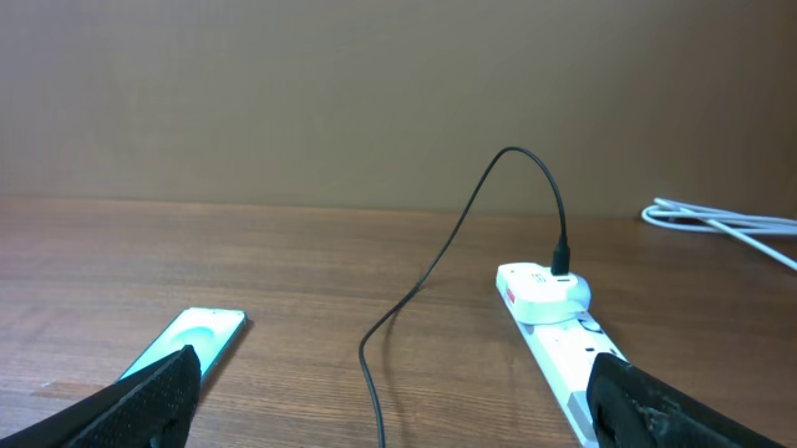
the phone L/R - Left
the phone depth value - 37.2 centimeters
